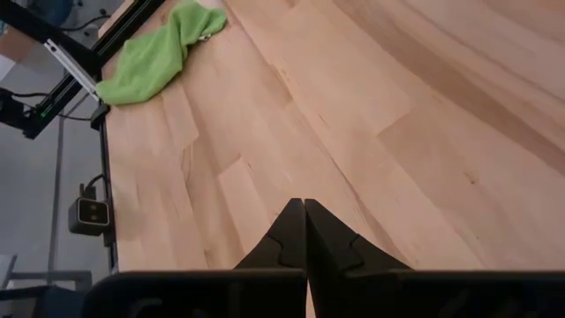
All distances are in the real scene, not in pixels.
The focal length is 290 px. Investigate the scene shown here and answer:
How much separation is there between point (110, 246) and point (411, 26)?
1.615 ft

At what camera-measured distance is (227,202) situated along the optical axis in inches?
13.46

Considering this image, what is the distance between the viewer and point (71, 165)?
7.922 feet

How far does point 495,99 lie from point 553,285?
0.26 metres

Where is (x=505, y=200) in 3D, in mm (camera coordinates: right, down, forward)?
(168, 30, 210)

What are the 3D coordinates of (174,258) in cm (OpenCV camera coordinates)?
(-13.0, 12.2, 35.4)

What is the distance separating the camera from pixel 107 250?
425 mm

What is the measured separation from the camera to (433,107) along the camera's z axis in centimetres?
26.0

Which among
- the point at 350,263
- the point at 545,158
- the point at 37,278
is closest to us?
the point at 350,263

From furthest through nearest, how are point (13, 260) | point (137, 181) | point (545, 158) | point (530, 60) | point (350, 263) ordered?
point (13, 260) → point (137, 181) → point (530, 60) → point (545, 158) → point (350, 263)

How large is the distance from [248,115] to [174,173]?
0.457 feet

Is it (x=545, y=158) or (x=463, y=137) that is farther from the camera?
(x=463, y=137)

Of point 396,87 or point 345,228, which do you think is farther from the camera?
point 396,87

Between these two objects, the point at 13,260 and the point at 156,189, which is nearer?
the point at 156,189

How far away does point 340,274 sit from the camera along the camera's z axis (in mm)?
63

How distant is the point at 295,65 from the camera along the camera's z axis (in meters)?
0.36

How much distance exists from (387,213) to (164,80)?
418 mm

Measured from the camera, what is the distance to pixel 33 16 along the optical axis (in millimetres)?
575

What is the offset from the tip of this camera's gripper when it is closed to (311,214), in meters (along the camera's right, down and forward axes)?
(0.000, -0.001, -0.018)

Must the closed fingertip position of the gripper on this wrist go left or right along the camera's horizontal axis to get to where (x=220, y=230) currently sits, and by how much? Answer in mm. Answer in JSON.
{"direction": "left", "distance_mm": 79}

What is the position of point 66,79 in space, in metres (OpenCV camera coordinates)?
(-0.524, -0.200, 0.699)

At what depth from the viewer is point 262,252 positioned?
0.07 meters

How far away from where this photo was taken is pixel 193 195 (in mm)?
375

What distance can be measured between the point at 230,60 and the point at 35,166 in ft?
10.77

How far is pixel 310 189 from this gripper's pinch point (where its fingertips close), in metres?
0.19

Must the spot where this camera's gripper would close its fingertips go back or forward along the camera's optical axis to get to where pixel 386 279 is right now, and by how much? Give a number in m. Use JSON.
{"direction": "back", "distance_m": 0.065}

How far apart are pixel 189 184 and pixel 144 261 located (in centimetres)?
11.9
